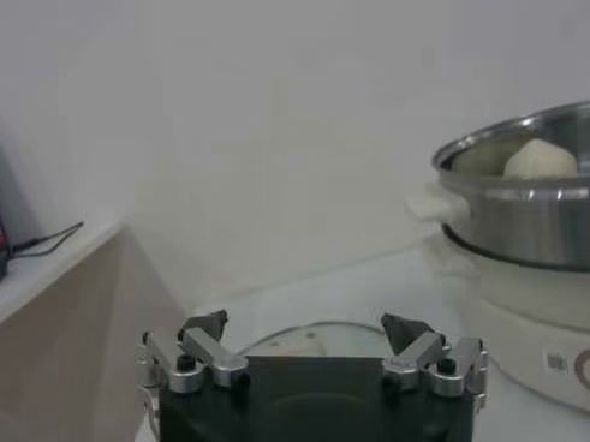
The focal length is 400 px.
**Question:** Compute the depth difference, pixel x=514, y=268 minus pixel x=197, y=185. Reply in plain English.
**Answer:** Roughly -37.7 cm.

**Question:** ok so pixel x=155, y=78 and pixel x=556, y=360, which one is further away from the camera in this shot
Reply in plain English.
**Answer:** My answer is pixel x=155, y=78.

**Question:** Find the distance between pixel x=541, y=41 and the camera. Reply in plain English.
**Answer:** Somewhere near 62.1 cm.

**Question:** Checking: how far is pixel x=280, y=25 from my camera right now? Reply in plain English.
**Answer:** The camera is 61.8 cm from pixel x=280, y=25.

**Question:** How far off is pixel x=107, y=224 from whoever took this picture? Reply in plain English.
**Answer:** Roughly 69.5 cm.

